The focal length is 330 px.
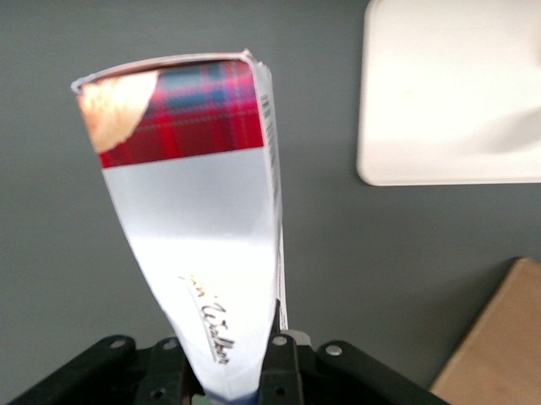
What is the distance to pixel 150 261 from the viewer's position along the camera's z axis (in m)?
0.089

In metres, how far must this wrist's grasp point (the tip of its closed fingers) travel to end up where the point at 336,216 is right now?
0.381

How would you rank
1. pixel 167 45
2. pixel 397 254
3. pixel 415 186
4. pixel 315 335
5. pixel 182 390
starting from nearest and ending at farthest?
pixel 182 390 → pixel 167 45 → pixel 415 186 → pixel 397 254 → pixel 315 335

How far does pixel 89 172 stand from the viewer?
1.645 ft

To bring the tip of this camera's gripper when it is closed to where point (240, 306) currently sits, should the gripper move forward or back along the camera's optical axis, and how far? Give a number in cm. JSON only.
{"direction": "back", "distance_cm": 6.8}

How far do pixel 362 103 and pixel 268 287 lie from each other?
0.437m

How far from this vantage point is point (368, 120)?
480 mm

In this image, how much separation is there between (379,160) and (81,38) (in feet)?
1.496

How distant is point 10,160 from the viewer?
1.623 ft

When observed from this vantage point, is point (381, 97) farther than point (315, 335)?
No

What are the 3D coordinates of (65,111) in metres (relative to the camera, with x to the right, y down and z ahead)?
(-0.302, -0.139, 0.474)

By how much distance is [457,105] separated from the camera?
0.475 meters

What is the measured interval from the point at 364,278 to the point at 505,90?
353 millimetres

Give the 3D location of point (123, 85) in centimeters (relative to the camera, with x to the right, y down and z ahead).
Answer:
(-3.4, -2.8, 7.4)

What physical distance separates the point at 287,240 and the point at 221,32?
32.2 centimetres

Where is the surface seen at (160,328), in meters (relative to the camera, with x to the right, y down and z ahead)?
(-0.203, 0.220, 0.588)

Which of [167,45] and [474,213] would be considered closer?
[167,45]

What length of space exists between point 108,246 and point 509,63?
667mm

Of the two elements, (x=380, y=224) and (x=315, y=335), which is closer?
(x=380, y=224)

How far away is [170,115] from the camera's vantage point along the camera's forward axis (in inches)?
3.03

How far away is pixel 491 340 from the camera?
0.533 m

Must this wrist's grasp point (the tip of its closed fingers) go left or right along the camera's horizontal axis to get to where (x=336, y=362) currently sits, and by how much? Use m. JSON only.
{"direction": "right", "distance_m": 0.032}

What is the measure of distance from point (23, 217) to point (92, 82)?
1.890 ft

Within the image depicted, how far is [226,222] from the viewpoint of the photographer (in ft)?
0.289

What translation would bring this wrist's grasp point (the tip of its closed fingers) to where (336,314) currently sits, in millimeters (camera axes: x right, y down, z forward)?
(126, 139, 417)

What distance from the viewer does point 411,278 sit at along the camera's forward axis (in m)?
0.559

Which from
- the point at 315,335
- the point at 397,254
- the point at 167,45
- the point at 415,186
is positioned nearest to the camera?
the point at 167,45
